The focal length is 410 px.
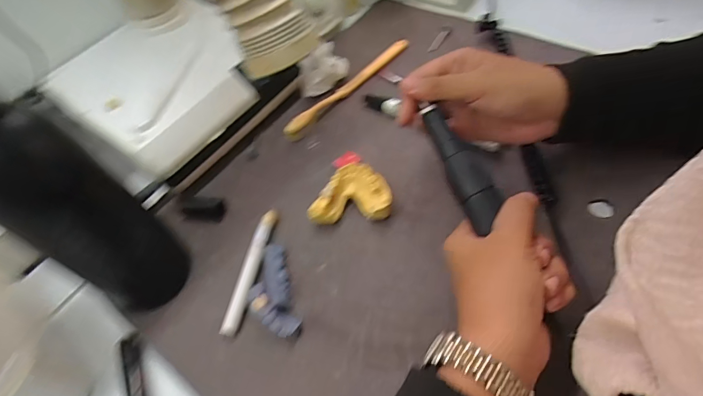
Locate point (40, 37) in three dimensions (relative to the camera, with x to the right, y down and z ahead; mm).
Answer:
(-296, -153, 388)

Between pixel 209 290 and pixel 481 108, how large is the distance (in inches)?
9.99

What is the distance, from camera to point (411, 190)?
0.364m

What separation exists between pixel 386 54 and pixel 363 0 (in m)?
0.119

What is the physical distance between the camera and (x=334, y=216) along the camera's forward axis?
1.130 ft

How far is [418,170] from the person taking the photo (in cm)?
37.3

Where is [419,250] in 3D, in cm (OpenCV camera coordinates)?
(5.4, 4.2, 32.7)

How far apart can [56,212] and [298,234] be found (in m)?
0.174

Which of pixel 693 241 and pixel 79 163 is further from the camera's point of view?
pixel 79 163

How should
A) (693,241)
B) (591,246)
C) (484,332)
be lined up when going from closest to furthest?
(693,241) < (484,332) < (591,246)

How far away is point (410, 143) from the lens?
387mm

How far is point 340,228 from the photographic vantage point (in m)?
0.352

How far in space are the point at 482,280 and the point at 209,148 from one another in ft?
0.895

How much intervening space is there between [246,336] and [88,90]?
0.291 m

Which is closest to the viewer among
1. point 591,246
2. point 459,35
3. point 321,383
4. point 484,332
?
point 484,332

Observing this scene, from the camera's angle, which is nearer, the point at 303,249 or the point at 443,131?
the point at 443,131

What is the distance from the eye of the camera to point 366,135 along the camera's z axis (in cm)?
41.3

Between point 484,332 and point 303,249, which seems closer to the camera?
point 484,332

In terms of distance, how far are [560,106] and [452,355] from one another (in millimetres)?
194

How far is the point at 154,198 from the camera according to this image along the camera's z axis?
369mm

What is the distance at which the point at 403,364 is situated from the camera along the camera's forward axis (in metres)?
0.280

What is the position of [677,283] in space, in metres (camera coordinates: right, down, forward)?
(0.118, 0.031, 0.147)

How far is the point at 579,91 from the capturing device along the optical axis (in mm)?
318
